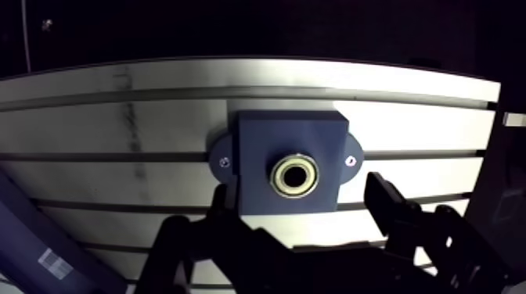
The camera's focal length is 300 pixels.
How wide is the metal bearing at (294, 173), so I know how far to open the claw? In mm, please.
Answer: About 34 millimeters, judging by the image.
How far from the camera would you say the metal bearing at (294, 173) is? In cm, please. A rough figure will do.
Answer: Approximately 21 centimeters.
